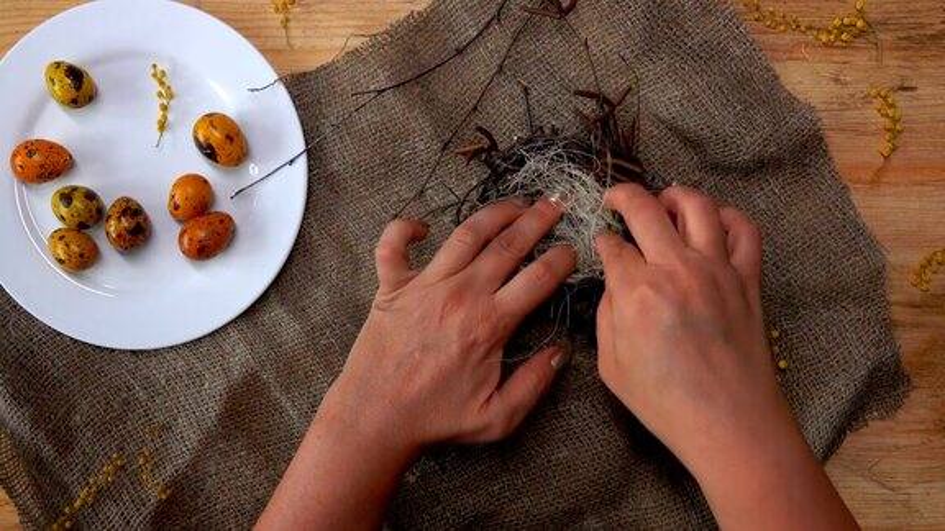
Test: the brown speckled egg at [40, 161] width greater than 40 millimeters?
No.

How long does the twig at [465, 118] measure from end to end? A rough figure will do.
~133 millimeters.

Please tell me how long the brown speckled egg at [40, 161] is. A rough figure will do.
~33 millimeters.

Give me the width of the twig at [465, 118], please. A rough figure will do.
~3 millimeters.

